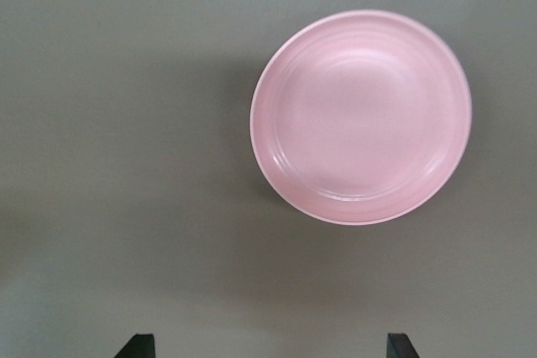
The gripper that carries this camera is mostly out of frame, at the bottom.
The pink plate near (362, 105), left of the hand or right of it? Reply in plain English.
To grasp the pink plate near (362, 105), the jaws have to slide right.
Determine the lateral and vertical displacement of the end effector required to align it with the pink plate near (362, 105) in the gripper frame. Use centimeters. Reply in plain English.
In the end effector's frame, pointing the fingers straight at the pink plate near (362, 105) calls for a shift of 7.1 centimeters to the right and 12.7 centimeters up.
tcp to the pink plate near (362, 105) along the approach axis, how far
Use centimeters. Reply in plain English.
To be level with the pink plate near (362, 105), the gripper must still advance 21.7 centimeters.
